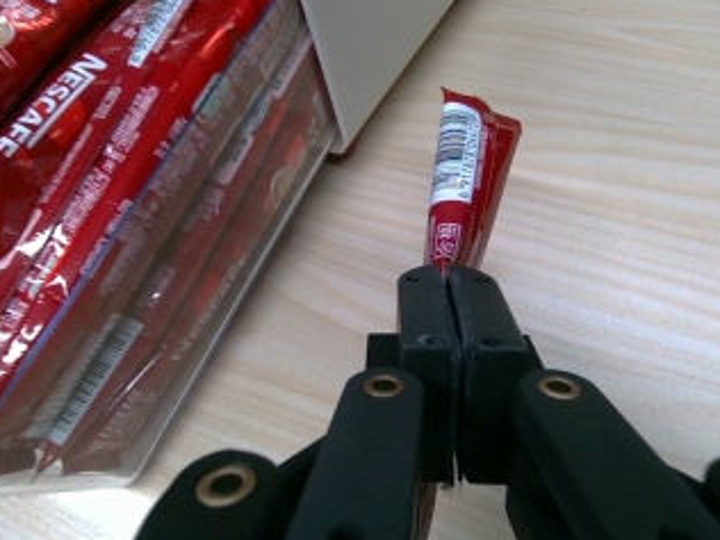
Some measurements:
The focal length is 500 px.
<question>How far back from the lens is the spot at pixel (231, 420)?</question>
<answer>16.1cm</answer>
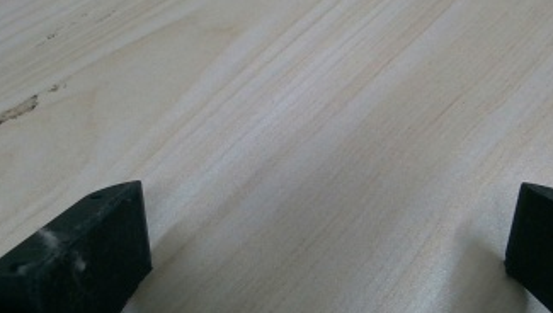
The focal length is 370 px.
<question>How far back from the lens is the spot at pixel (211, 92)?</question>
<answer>12.7cm</answer>
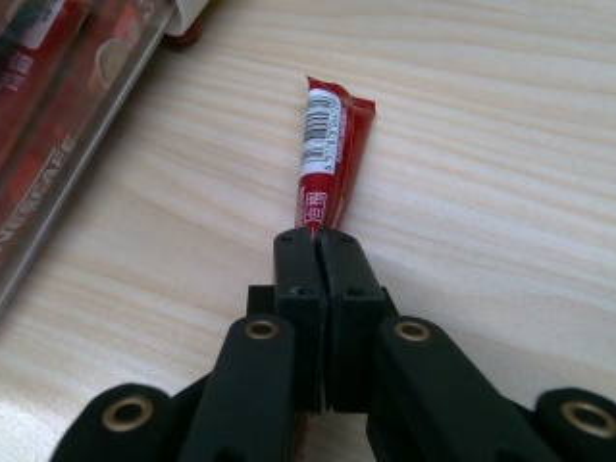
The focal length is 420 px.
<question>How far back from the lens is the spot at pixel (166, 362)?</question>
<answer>11.6cm</answer>
